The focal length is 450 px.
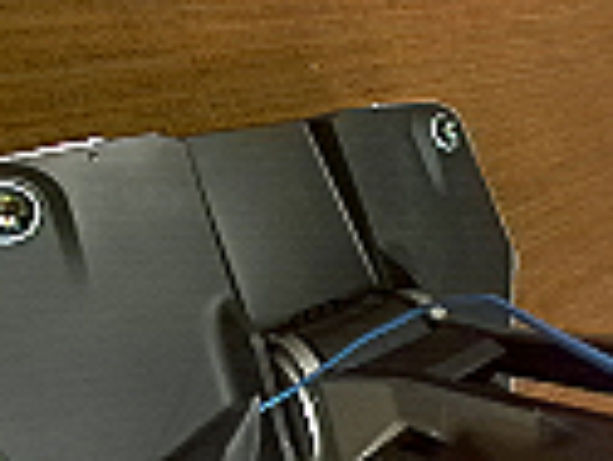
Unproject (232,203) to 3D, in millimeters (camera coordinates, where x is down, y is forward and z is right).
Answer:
(-32, 527, -86)

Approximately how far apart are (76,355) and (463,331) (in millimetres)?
342

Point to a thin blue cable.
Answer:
(605, 360)

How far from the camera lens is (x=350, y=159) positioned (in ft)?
1.852

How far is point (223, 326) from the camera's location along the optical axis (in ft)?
1.452

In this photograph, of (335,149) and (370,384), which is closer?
(370,384)

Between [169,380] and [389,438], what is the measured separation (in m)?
0.211

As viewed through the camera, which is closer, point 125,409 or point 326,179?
point 125,409

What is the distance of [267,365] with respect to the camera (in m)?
0.407

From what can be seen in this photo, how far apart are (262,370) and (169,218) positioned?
0.586 ft

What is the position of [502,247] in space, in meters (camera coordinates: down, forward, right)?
(0.025, 0.645, 0.289)

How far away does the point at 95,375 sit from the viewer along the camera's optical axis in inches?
15.94

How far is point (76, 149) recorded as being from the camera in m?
0.437

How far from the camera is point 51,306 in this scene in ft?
1.317

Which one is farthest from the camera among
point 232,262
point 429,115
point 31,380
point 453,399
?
point 429,115

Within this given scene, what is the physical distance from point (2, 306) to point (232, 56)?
0.436 meters

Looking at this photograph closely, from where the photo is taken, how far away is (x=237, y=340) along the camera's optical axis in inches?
17.10

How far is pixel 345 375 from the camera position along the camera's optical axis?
34.6 cm
